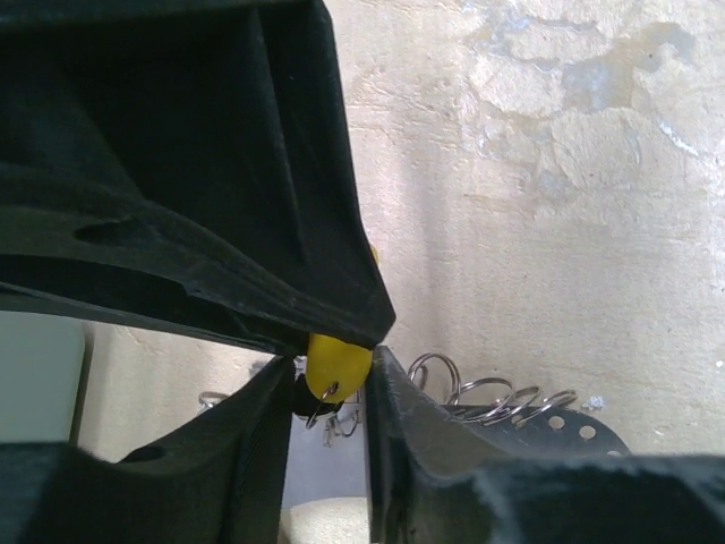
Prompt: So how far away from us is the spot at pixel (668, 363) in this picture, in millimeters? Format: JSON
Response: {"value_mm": 157}

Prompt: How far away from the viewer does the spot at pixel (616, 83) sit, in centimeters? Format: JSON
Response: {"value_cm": 18.8}

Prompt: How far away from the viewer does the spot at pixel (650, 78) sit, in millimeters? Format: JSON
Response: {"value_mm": 183}

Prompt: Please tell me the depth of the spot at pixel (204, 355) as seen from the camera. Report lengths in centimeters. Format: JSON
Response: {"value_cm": 22.9}

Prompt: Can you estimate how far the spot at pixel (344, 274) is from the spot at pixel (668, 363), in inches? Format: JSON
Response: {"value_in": 4.7}

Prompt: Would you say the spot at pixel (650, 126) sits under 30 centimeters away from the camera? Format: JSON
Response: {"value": true}

